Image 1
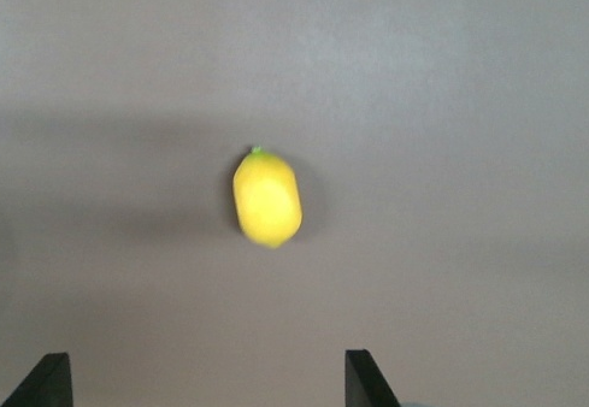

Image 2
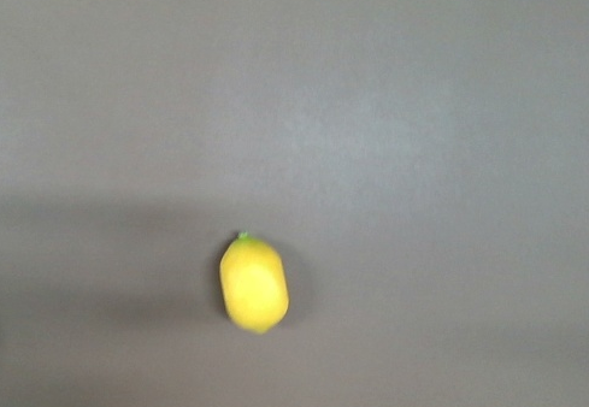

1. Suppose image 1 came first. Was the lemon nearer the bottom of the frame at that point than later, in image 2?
No.
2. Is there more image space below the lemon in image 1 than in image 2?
Yes.
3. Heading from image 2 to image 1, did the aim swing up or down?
Down.
